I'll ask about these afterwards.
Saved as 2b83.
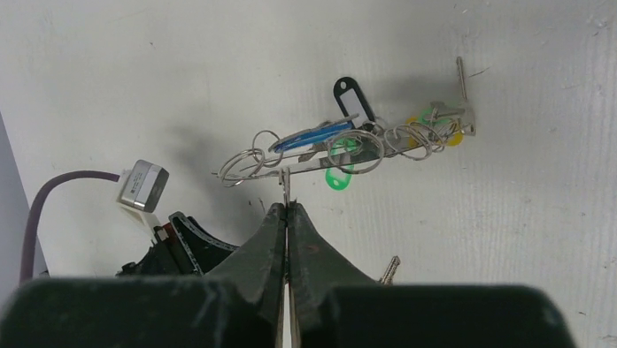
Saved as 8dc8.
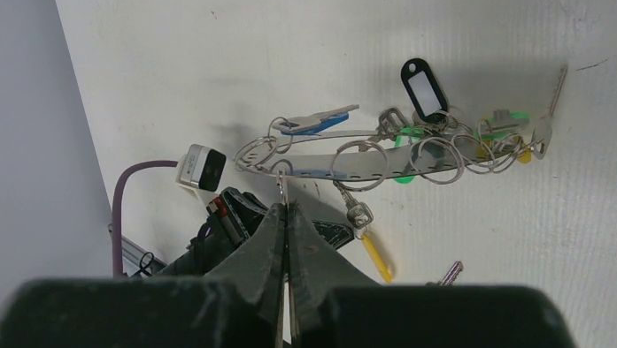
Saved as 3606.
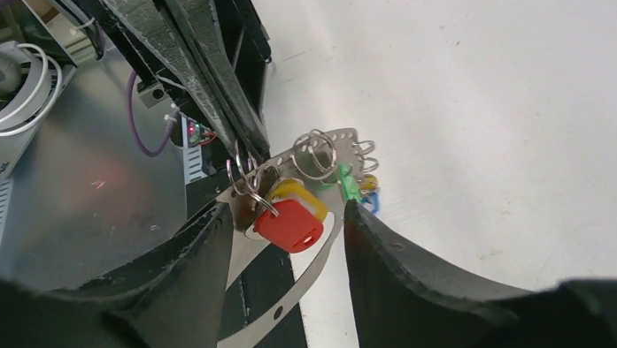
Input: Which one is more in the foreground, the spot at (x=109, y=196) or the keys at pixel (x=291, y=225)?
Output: The keys at pixel (x=291, y=225).
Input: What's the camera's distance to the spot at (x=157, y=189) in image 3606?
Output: 0.529 m.
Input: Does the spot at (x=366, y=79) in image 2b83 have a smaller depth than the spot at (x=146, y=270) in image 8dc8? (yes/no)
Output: Yes.
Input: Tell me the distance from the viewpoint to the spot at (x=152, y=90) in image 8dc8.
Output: 0.543 m.
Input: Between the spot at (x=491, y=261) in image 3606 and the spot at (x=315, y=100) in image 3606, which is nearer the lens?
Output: The spot at (x=491, y=261) in image 3606.
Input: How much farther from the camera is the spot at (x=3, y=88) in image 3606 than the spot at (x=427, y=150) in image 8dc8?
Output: 0.423 m.
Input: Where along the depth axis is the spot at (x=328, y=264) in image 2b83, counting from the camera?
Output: 0.087 m.
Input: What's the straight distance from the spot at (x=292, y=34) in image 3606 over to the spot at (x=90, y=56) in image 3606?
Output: 0.419 m.
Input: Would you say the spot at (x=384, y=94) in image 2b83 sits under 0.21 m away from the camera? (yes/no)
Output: No.
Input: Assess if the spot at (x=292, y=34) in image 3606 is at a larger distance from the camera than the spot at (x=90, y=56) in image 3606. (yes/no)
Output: No.
